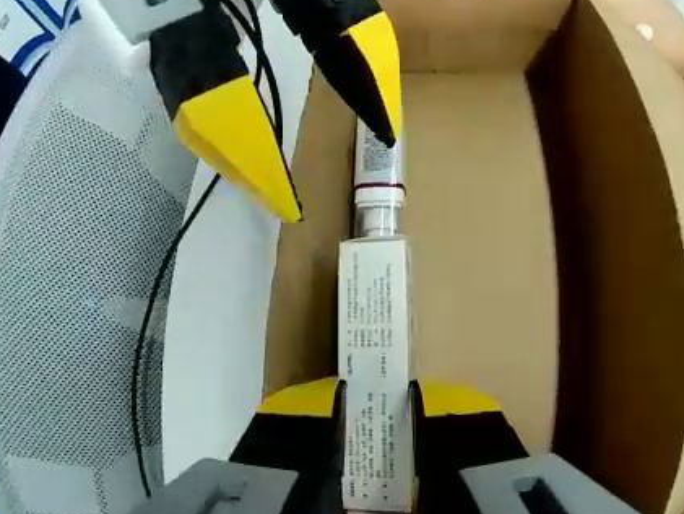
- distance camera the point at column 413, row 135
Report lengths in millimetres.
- 212 millimeters
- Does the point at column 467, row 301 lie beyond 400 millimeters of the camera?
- no
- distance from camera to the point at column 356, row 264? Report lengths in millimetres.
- 123 millimeters
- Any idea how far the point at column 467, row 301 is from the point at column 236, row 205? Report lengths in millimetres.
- 170 millimeters
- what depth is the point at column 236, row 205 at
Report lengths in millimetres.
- 240 millimeters
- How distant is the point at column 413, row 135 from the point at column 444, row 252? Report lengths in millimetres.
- 82 millimeters
